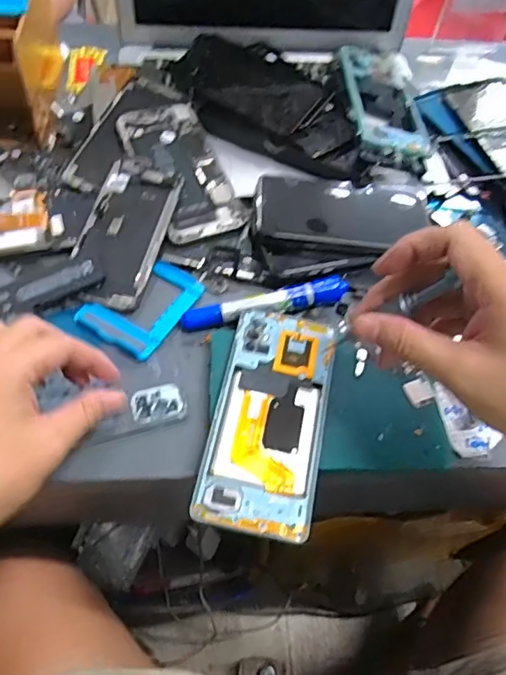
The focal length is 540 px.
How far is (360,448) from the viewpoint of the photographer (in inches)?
14.43

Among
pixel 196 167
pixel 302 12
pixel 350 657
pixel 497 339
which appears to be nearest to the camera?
pixel 497 339

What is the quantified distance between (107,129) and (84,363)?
0.259 m

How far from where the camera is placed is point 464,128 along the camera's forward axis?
55.3cm

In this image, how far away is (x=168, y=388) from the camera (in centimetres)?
39.7

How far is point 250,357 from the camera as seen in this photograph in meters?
0.390

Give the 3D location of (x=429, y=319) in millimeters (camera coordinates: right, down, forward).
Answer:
(113, -11, 346)

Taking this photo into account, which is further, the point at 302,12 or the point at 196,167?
the point at 302,12

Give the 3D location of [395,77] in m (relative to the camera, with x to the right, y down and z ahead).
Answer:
(0.156, -0.284, 0.587)

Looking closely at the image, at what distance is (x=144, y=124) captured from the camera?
19.88 inches

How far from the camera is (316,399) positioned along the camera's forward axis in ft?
1.240

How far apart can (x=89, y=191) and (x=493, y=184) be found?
38.1cm

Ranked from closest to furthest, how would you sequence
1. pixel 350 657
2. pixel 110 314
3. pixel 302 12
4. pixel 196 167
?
pixel 110 314 → pixel 196 167 → pixel 302 12 → pixel 350 657

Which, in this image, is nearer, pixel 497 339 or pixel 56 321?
pixel 497 339

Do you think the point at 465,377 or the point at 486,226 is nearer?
the point at 465,377

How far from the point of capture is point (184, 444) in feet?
1.238

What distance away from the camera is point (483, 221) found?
507mm

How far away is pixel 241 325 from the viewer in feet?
1.336

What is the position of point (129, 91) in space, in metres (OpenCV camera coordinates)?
(-0.120, -0.239, 0.524)

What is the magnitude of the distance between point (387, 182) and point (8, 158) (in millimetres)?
357

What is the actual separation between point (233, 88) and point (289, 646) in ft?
2.957

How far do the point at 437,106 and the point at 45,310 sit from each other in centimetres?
44.0

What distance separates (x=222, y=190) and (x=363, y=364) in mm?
209
